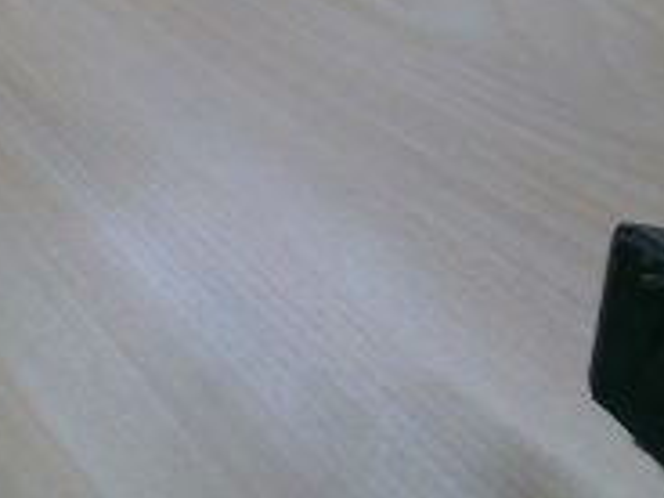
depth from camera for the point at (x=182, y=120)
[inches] around 7.1 inches
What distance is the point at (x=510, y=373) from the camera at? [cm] around 14.6 centimetres
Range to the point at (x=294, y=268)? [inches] around 6.2 inches
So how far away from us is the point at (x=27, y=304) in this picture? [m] around 0.157 metres
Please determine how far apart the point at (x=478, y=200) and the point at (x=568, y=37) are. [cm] around 4.8 centimetres
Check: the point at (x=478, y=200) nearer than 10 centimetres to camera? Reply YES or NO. NO
